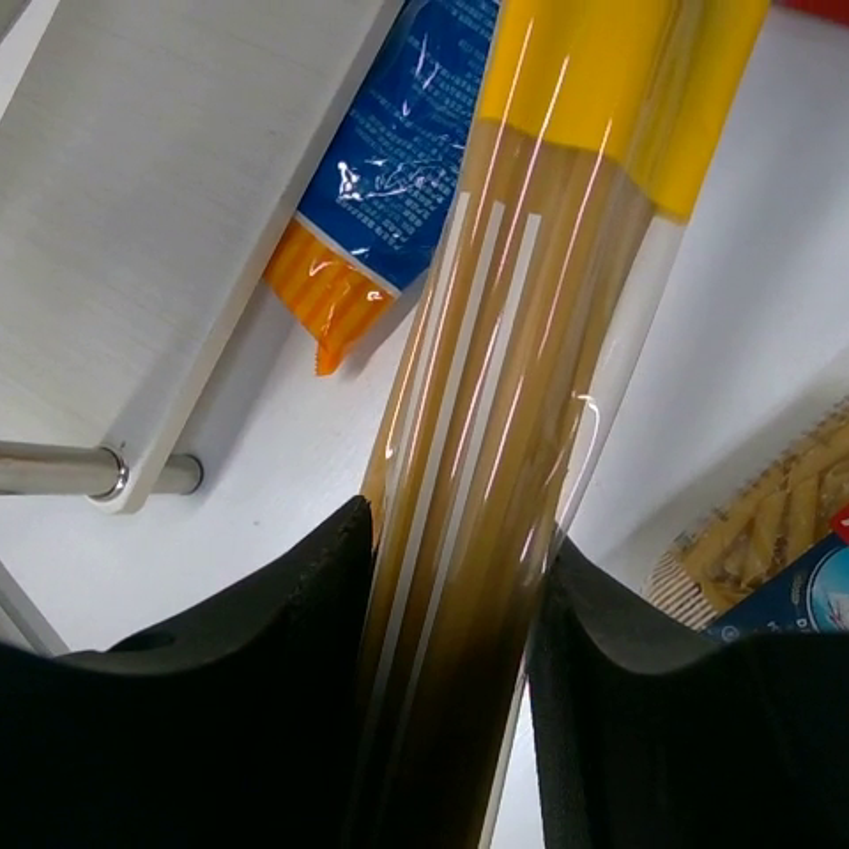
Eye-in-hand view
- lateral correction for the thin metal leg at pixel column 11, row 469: left
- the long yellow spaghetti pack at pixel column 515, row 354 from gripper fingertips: 59 millimetres
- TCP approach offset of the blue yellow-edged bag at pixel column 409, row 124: 278 millimetres
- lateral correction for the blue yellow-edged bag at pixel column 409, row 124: left
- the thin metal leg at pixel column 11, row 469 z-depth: 302 millimetres
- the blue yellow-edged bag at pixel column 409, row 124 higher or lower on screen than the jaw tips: higher
